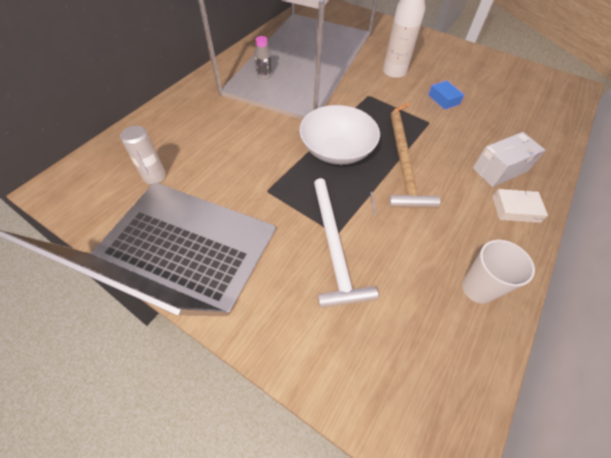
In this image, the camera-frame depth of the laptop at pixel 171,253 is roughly 68.8 centimeters.
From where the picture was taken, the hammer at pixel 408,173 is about 81.0 centimeters away.
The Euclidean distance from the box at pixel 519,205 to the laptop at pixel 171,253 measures 75.8 centimeters.
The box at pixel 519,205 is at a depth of 76.0 centimeters.
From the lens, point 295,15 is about 124.6 centimeters away.
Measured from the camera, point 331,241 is 70.0 centimeters away.
